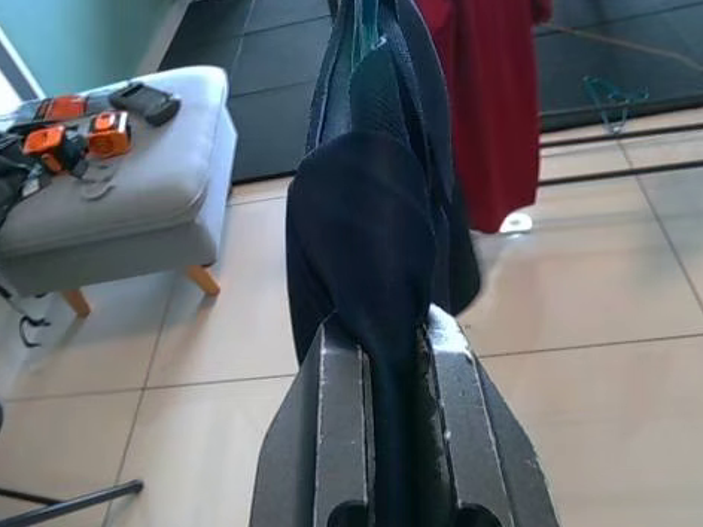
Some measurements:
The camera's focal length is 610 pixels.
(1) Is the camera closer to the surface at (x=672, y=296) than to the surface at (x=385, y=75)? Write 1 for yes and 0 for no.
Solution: 0
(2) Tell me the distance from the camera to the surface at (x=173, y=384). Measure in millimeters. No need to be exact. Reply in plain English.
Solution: About 1187 millimeters from the camera.
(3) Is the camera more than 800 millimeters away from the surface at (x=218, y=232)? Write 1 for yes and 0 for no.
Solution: 1
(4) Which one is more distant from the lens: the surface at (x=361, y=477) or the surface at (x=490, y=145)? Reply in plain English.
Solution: That's the surface at (x=490, y=145).
